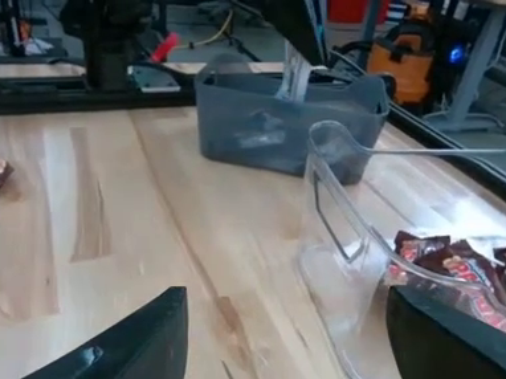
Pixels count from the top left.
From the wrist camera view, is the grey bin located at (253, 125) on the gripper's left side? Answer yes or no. Yes
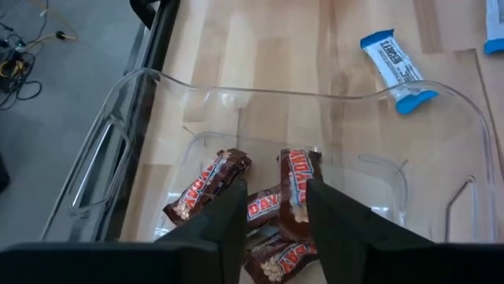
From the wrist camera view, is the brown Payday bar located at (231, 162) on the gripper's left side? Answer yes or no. Yes
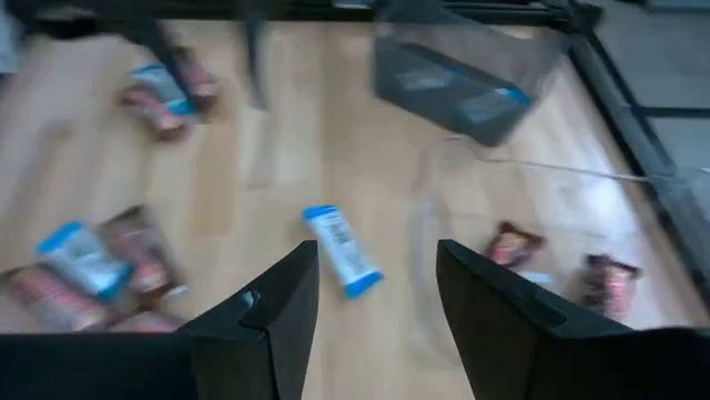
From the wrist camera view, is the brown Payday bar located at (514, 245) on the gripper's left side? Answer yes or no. No
